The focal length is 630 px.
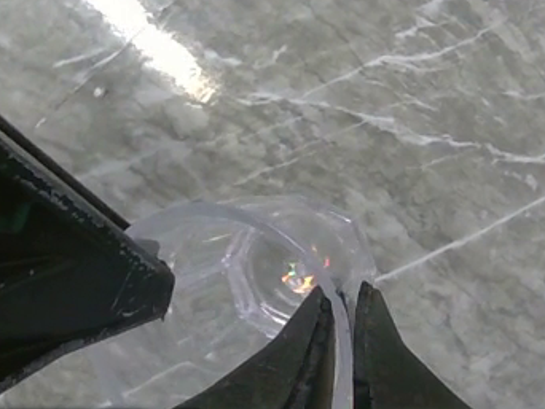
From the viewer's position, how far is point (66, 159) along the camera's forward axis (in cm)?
31.7

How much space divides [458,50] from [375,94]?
0.053 m

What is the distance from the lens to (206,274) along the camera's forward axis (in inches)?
12.59

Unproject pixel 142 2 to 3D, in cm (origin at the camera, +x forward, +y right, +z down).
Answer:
(31.9, -6.2, -9.8)

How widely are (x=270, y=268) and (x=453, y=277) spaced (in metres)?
0.100

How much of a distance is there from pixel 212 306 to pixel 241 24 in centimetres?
14.2

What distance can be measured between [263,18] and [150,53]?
0.058 m

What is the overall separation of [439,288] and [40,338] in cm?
24.2

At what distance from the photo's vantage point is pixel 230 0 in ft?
1.058

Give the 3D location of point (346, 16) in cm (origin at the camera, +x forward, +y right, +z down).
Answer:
(32.7, 3.9, -9.8)

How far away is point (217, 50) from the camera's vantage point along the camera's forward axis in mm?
322

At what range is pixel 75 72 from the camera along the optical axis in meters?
0.317

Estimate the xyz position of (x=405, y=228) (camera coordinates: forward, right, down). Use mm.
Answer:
(330, 71, 13)

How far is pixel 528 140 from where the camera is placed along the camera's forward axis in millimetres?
335

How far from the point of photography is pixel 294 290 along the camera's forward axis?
0.325 m

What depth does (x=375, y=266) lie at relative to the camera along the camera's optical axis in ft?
1.078

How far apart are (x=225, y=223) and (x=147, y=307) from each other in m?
0.167

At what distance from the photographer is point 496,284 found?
334mm
